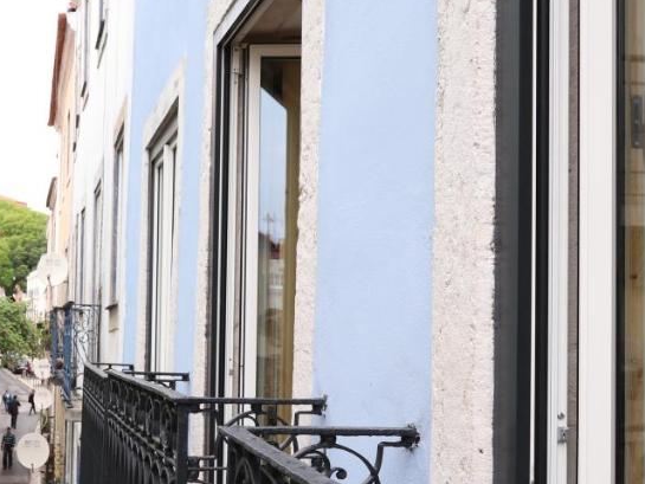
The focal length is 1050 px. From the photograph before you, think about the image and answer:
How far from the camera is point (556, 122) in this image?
6.20ft

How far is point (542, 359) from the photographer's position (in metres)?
1.87

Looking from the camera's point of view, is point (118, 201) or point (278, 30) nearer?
point (278, 30)

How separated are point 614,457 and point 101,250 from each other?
10.5m

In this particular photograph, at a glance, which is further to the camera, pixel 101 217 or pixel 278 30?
pixel 101 217

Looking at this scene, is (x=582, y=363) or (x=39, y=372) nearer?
(x=582, y=363)

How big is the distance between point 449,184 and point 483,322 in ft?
1.07

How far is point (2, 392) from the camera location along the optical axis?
66714 mm

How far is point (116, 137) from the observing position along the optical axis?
990cm

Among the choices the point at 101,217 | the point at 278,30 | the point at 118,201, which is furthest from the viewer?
the point at 101,217

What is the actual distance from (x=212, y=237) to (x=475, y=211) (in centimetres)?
279

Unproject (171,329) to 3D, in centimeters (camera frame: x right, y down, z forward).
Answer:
(-92, 53, 632)

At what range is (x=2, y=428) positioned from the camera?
5937cm

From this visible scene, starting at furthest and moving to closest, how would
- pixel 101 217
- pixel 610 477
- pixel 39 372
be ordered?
pixel 39 372, pixel 101 217, pixel 610 477

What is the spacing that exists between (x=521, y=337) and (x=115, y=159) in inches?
345

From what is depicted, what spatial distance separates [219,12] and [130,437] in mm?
1951

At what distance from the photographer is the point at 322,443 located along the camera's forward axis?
252cm

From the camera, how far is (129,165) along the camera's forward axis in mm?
8604

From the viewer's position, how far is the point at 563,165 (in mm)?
1856

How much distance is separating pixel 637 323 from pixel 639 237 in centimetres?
13

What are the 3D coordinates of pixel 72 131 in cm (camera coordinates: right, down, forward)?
(-578, -256, 2403)

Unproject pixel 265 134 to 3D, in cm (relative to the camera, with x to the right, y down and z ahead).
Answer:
(-25, -47, 461)

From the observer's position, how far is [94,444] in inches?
241
